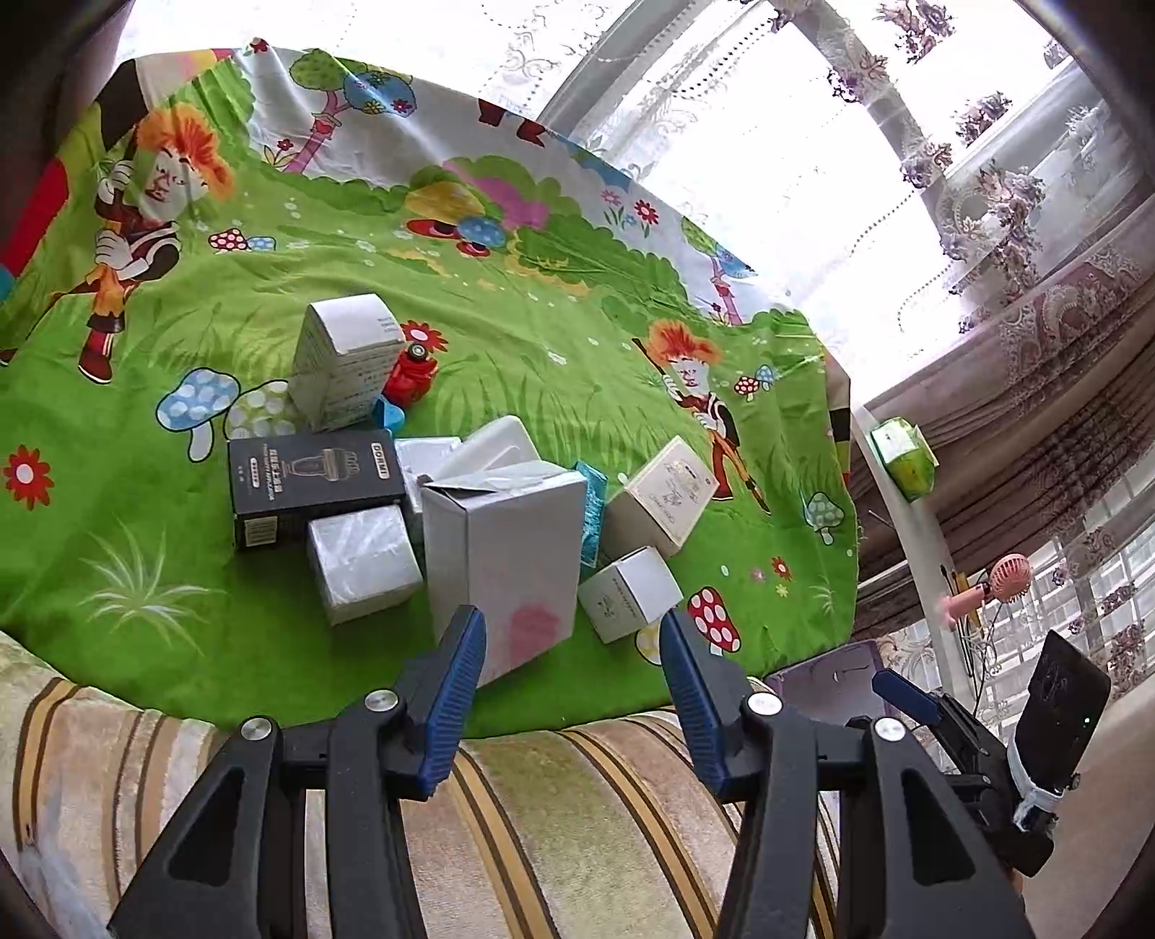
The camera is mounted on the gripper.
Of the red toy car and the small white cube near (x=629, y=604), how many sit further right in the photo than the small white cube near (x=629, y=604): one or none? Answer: none
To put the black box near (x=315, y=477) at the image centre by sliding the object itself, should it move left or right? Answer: right
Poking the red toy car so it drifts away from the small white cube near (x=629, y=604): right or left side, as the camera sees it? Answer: right
